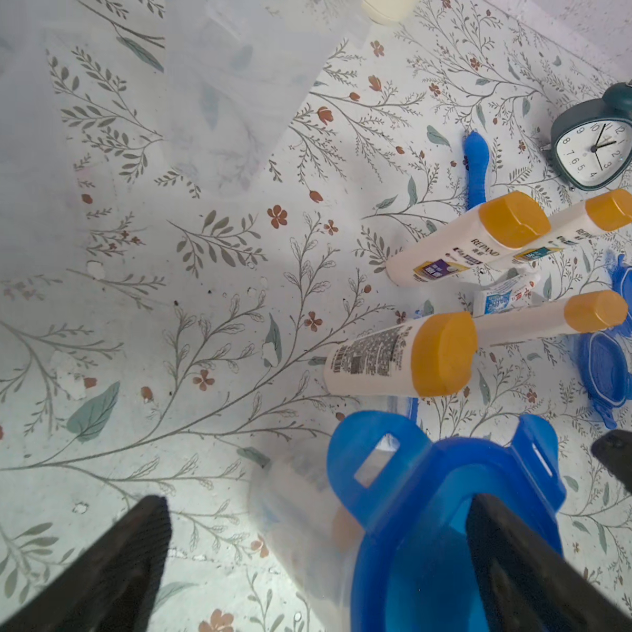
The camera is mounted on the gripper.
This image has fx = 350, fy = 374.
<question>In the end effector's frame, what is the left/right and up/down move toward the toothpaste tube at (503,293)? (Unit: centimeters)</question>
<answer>17.7 right, 5.6 down</answer>
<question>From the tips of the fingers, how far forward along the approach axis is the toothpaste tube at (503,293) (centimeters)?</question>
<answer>26.3</answer>
